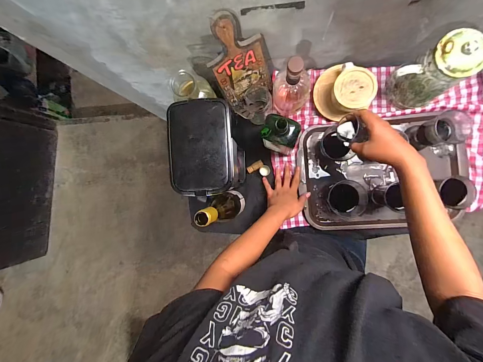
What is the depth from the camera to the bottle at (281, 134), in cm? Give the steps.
Edges: (262, 128), (297, 140)
Actual size across the line of sight ~ 9.5 cm
Size in pixels = sqrt((297 - 262)**2 + (140 - 128)**2) = 37 px
Focal length ~ 240 px
Depth = focal length * actual size / size in pixels = 240 * 9.5 / 37 = 61.6 cm
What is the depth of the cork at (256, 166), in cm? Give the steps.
Edges: (247, 171), (262, 162)
Actual size across the line of sight ~ 5.5 cm
Size in pixels = sqrt((262 - 247)**2 + (171 - 162)**2) = 17 px
Depth = focal length * actual size / size in pixels = 240 * 5.5 / 17 = 77.6 cm
